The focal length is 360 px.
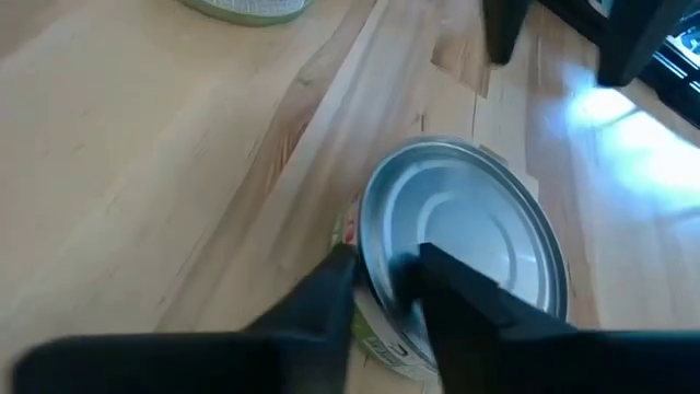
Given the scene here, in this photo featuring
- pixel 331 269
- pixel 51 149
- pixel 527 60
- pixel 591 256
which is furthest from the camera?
pixel 527 60

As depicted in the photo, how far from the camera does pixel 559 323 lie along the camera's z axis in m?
0.06

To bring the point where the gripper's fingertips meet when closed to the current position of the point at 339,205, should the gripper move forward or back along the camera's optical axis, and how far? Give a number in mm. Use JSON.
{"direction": "forward", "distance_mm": 36}

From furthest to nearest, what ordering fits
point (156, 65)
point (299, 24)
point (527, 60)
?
point (527, 60), point (299, 24), point (156, 65)

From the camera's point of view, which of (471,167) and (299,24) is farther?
(299,24)

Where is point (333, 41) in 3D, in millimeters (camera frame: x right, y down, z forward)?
(-13, -82, 186)

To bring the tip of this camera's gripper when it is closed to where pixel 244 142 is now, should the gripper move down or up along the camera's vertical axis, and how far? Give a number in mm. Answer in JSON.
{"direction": "up", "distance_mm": 40}

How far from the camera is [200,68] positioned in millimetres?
145

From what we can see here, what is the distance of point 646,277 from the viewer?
0.22 m

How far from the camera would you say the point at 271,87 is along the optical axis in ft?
0.51

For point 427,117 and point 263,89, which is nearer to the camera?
point 263,89

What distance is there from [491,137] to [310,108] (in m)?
0.11

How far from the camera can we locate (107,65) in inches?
5.06

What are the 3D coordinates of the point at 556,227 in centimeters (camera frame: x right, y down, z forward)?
(11.2, 1.7, 19.9)

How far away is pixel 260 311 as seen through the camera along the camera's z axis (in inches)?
4.56

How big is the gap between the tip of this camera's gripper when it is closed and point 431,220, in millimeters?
19

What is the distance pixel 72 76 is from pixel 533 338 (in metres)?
0.16

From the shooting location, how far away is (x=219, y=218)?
12.3 centimetres

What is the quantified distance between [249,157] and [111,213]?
0.162ft

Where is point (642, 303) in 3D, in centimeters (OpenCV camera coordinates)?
(16.4, 6.1, 20.3)

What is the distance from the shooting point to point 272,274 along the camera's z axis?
0.12m

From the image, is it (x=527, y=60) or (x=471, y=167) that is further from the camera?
(x=527, y=60)

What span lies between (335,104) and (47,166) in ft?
0.36

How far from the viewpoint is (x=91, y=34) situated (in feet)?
0.43

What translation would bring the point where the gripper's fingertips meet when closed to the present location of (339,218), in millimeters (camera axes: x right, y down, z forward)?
(-18, -10, 28)

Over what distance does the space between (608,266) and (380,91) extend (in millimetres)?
165

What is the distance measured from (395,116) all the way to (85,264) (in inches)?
5.52
